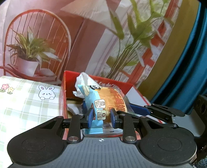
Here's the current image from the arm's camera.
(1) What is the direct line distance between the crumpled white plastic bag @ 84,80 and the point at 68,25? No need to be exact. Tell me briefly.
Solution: Just about 251 mm.
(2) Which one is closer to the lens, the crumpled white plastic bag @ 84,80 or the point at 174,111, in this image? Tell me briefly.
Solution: Going with the point at 174,111.
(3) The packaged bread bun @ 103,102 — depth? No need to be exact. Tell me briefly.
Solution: Approximately 150 mm.
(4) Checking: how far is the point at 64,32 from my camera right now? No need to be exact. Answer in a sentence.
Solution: Its depth is about 326 mm.
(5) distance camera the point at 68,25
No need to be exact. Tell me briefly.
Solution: About 313 mm from the camera.
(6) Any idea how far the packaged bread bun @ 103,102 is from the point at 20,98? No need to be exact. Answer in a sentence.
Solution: I get 308 mm.
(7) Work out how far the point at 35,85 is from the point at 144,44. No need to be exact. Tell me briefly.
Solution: 579 mm or so.
